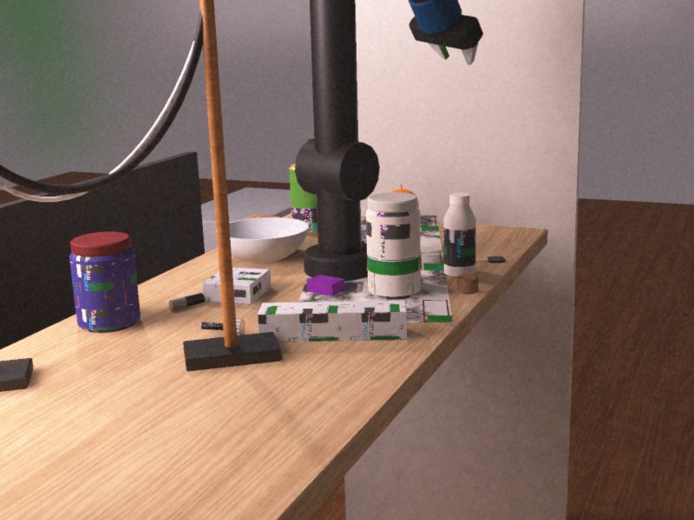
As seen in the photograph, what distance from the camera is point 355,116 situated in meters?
1.36

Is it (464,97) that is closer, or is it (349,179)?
(349,179)

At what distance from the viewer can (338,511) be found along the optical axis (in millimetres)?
2343

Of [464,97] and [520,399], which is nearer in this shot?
[464,97]

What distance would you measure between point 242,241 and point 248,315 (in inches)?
9.20

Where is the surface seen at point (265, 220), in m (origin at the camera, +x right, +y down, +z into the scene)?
(-0.142, -0.068, 1.595)

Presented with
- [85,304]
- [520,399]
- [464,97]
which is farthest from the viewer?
[520,399]

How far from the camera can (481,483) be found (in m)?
2.10

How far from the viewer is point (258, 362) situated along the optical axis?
3.542 ft

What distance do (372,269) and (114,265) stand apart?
1.157 ft

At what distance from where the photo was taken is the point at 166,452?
87.3 cm

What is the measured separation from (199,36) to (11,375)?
0.43 metres

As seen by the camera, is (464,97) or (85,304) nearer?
(85,304)

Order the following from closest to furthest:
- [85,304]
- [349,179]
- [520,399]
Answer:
[85,304] → [349,179] → [520,399]

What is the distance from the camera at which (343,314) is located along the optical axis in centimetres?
113.5

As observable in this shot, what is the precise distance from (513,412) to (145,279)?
2.783 feet

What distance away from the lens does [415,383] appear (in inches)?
41.11

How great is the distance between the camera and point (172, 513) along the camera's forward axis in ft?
2.52

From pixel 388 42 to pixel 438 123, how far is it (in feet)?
0.66

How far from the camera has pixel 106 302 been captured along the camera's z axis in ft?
3.89

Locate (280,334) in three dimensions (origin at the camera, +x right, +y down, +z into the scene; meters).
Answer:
(-0.083, 0.093, 1.146)

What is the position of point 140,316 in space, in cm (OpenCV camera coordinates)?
(-27.8, 7.6, 123.6)

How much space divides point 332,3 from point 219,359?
1.792 ft
